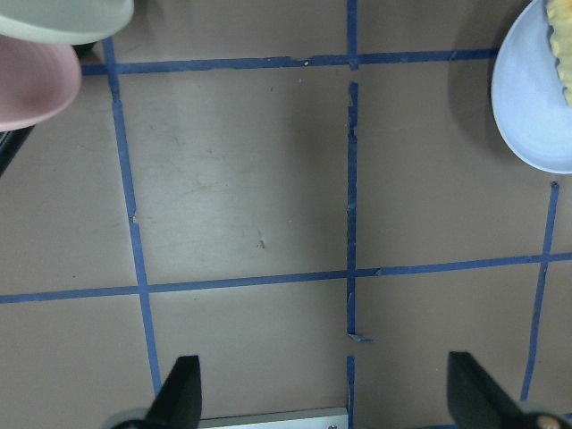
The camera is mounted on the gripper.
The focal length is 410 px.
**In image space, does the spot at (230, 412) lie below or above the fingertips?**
The spot at (230, 412) appears below the fingertips in the image.

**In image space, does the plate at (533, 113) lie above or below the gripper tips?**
The plate at (533, 113) appears above the gripper tips in the picture.

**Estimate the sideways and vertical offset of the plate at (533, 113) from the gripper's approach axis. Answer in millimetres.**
It's 251 millimetres right and 135 millimetres up.

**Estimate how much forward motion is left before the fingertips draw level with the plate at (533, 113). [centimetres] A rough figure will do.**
The plate at (533, 113): 31 centimetres.

